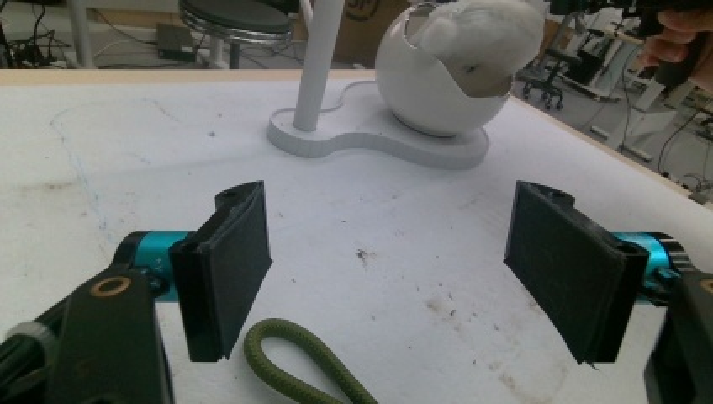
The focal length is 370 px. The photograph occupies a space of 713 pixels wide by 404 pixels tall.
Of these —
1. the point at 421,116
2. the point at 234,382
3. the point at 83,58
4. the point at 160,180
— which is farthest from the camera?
the point at 83,58

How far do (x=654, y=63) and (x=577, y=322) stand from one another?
363mm

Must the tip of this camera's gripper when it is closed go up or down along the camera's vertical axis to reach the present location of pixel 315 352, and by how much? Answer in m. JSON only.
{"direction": "down", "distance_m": 0.061}

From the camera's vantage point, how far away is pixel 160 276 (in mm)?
77

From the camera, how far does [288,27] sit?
3.504 feet

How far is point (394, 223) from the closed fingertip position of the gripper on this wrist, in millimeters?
149

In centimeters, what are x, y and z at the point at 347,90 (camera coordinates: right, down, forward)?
(-1.1, -12.6, 41.0)

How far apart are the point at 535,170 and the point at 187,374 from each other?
392 mm

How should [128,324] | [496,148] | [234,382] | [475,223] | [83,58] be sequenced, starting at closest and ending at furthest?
[128,324], [234,382], [475,223], [496,148], [83,58]

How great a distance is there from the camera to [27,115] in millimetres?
245

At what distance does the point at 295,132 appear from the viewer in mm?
296

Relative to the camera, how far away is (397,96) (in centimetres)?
34.1

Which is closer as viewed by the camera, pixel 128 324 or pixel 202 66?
pixel 128 324

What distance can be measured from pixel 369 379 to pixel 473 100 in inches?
9.73

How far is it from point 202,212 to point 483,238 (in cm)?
19.8

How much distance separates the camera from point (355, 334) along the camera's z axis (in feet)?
0.59

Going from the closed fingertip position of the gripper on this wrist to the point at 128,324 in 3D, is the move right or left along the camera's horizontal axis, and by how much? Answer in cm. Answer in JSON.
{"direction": "left", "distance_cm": 4.4}

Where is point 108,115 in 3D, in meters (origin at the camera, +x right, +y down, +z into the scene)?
(-0.185, -0.065, 0.270)

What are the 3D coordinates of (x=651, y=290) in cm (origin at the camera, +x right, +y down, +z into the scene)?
(6.1, 1.8, 7.5)

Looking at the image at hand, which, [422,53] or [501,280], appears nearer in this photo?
[501,280]

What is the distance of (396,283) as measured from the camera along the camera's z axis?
216mm

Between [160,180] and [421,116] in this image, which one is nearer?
[160,180]

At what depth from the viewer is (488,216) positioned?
0.997 ft

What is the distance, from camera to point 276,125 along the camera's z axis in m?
0.30

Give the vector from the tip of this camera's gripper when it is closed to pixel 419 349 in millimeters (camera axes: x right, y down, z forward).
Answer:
(22, 67, 71)

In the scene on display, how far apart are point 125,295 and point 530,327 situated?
0.722 ft

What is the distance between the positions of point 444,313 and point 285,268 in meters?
0.09
